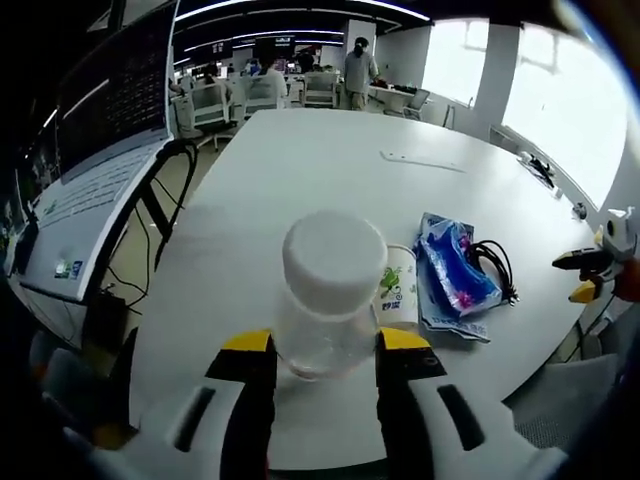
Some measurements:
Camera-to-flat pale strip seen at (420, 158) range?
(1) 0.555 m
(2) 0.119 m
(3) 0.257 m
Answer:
1
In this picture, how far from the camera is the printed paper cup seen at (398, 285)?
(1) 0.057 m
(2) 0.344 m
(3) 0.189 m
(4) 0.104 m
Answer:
3
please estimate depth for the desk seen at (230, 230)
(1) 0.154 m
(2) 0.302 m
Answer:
2
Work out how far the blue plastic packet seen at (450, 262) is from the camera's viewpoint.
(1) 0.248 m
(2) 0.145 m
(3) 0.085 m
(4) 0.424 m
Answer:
1
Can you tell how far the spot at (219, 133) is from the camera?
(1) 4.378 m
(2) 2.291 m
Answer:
2
